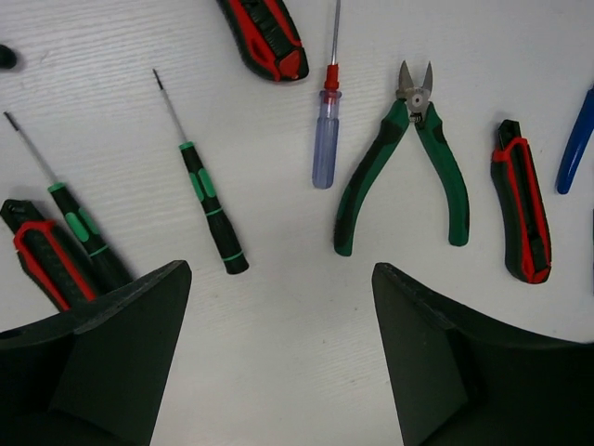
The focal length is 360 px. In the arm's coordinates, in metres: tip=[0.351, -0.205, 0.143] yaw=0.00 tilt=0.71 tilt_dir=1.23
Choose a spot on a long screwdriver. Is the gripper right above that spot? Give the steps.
Long screwdriver: pixel (221, 228)
Going straight down, the gripper lands at: (239, 214)
Gap right in the picture ≈ -0.015 m
Gap up in the picture ≈ -0.006 m
Picture right, in the arm's axes = (cos(yaw), sin(yaw)) = (cos(0.00), sin(0.00)) = (1.000, 0.000)
Picture up, in the arm's axes = (-sin(yaw), cos(yaw)) = (0.000, 1.000)
Move = gap right · picture right + gap up · picture up = -0.015 · (1.000, 0.000) + (-0.006) · (0.000, 1.000) = (-0.015, -0.006) m
Target = tip + move = (0.351, -0.205) + (-0.015, -0.006) = (0.336, -0.211) m
Distance to move = √((-0.015)² + (-0.006)²) = 0.016 m
Lined up (within 0.02 m)? 0.016 < 0.02, so yes
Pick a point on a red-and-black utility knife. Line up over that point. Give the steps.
Red-and-black utility knife: pixel (512, 167)
Going straight down, the gripper lands at: (239, 214)
Gap right in the picture ≈ 0.219 m
Gap up in the picture ≈ 0.034 m
Picture right, in the arm's axes = (cos(yaw), sin(yaw)) = (cos(0.00), sin(0.00)) = (1.000, 0.000)
Picture up, in the arm's axes = (-sin(yaw), cos(yaw)) = (0.000, 1.000)
Move = gap right · picture right + gap up · picture up = 0.219 · (1.000, 0.000) + 0.034 · (0.000, 1.000) = (0.219, 0.034) m
Target = tip + move = (0.351, -0.205) + (0.219, 0.034) = (0.570, -0.171) m
Distance to move = √(0.219² + 0.034²) = 0.222 m
Lined up already (within 0.02 m)? 0.222 ≥ 0.02, so no
